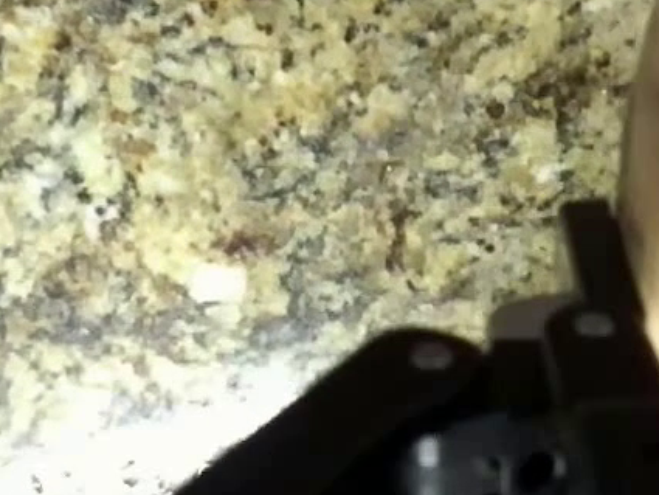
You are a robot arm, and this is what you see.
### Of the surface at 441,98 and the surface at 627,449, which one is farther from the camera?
The surface at 441,98, I'd say.

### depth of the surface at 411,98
About 32 cm.

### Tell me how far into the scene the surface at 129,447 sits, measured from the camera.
Approximately 36 cm.

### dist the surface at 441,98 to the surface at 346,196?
My estimate is 4 cm.

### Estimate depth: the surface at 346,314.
I'd estimate 34 cm.

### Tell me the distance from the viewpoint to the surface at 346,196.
Around 33 cm.

